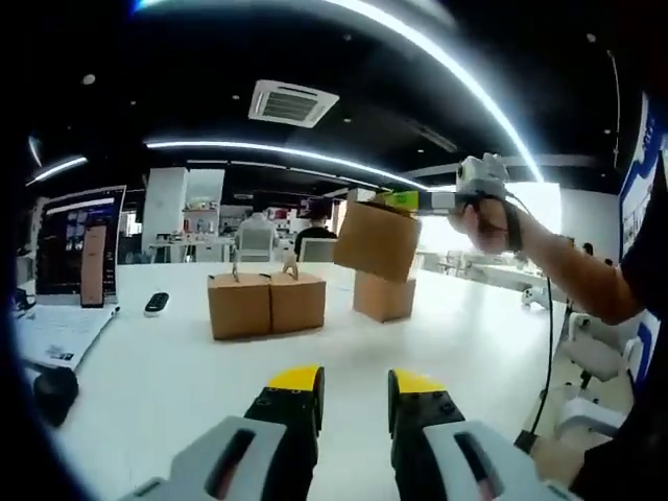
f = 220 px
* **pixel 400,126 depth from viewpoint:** 2.8 m
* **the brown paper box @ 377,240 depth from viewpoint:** 0.3 m
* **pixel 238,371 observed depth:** 0.2 m
